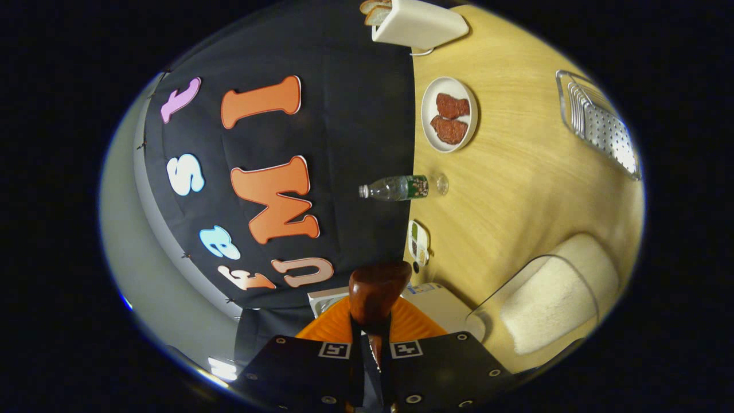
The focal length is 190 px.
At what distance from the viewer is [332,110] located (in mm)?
485

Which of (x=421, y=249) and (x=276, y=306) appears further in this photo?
(x=276, y=306)

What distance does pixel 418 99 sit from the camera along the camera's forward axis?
1.459 feet

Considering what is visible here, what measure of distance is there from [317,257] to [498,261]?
71.6cm

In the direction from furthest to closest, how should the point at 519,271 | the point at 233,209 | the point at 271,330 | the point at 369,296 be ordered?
the point at 271,330
the point at 233,209
the point at 519,271
the point at 369,296

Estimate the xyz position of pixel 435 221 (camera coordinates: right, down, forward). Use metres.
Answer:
(0.199, 0.034, 0.521)

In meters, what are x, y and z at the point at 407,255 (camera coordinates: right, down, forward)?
(0.185, 0.242, 0.843)

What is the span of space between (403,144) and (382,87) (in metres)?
0.238

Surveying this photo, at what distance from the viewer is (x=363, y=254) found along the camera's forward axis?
83.7 cm

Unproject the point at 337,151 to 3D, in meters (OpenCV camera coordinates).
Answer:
(-0.102, -0.219, 0.566)

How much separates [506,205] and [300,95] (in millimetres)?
619

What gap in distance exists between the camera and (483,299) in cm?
30.2

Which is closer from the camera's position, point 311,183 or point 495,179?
point 495,179

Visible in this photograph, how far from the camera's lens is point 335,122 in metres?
0.508

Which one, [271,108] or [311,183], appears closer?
[271,108]

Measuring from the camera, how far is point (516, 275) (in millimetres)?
214

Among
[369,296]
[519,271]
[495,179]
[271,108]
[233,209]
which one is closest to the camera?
[369,296]

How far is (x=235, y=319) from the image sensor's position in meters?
0.756

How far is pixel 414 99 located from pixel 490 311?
708 millimetres

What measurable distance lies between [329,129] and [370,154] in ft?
0.547

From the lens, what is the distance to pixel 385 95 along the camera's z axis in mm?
480

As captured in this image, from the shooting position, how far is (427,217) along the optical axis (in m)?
0.575

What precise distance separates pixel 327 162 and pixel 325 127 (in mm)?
131
